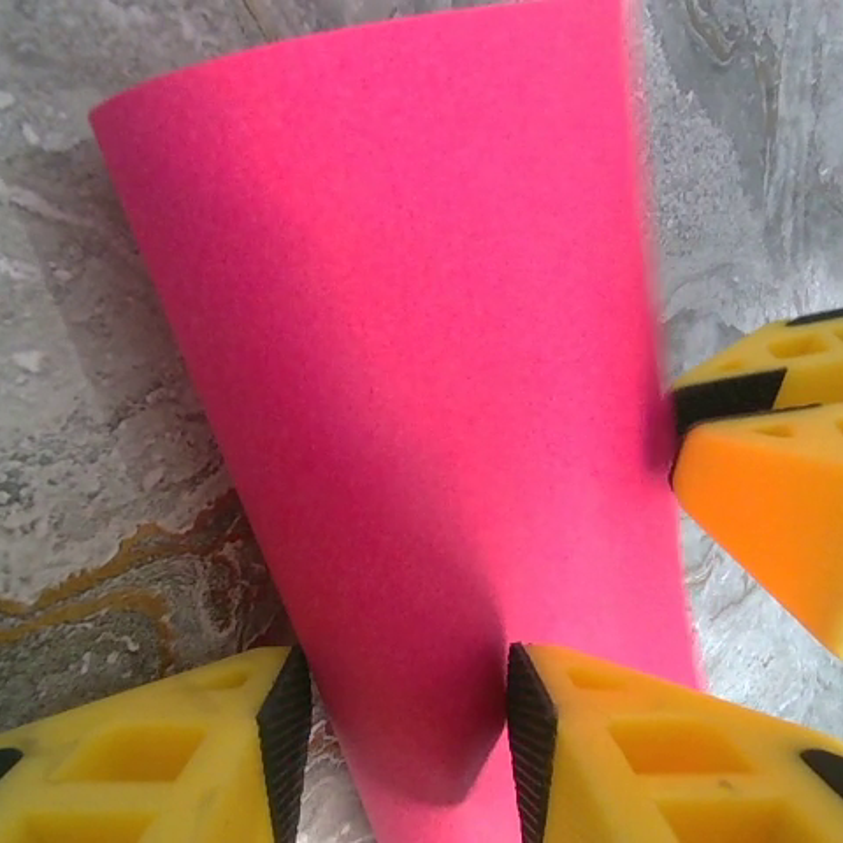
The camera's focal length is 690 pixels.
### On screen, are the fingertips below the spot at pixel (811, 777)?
No

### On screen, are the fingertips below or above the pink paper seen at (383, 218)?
Below

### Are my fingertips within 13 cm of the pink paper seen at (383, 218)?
Yes

